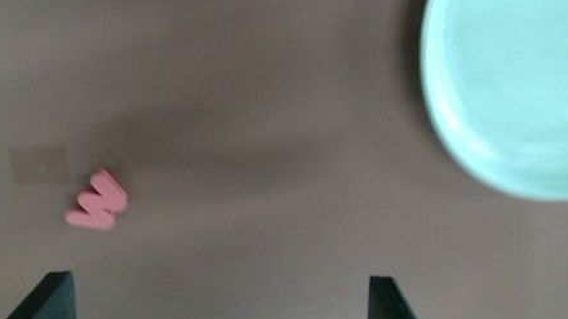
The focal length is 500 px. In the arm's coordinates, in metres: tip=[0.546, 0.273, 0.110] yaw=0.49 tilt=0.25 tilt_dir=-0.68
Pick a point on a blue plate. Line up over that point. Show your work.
Blue plate: pixel (546, 23)
Going straight down, the gripper lands at: (215, 140)
Offset right in the picture ≈ 0.177 m
Offset up in the picture ≈ 0.061 m
Picture right, in the arm's axes = (cos(yaw), sin(yaw)) = (cos(0.49), sin(0.49)) = (0.882, 0.471)
Picture up, in the arm's axes = (-sin(yaw), cos(yaw)) = (-0.471, 0.882)
Move = offset right × picture right + offset up × picture up = 0.177 × (0.882, 0.471) + 0.061 × (-0.471, 0.882) = (0.127, 0.137) m
Goal = tip + move = (0.546, 0.273) + (0.127, 0.137) = (0.673, 0.410) m
Distance to move = √(0.127² + 0.137²) = 0.187 m
Lined up before the move (within 0.02 m)? 0.187 ≥ 0.02, so no
